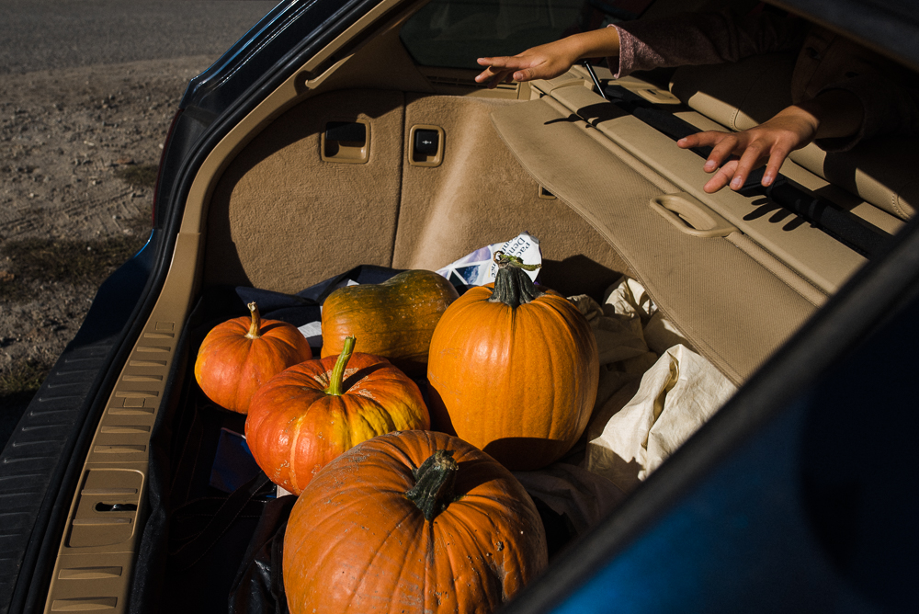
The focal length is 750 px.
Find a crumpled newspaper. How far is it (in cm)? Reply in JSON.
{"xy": [485, 260], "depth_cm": 126.8}
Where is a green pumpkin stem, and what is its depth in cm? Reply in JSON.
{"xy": [435, 483], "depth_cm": 72.6}
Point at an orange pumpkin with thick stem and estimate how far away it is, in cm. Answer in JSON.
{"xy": [514, 369], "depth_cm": 91.7}
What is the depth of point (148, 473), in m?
0.867
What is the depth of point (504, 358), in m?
0.920
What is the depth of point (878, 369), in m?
0.467
